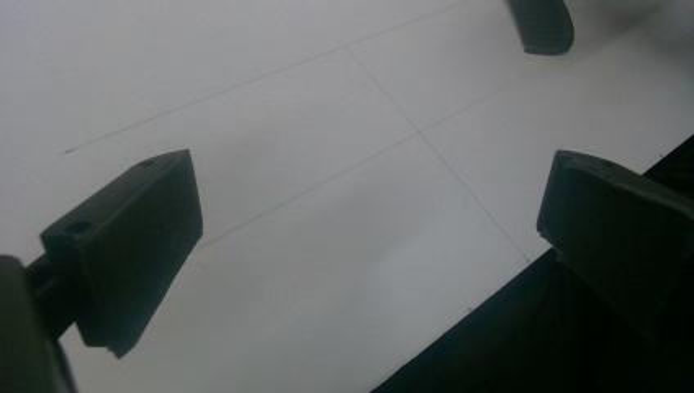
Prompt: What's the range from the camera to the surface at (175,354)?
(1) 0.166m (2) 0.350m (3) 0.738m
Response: 1

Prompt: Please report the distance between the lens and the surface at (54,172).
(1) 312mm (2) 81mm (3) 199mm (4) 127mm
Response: 3

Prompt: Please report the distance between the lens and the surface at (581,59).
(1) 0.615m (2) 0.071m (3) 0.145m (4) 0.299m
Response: 4

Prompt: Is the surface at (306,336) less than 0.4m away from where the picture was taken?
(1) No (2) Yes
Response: 2

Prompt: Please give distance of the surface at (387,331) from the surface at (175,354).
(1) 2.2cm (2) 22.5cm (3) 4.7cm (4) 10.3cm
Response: 4

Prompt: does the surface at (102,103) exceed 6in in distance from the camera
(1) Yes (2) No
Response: 1

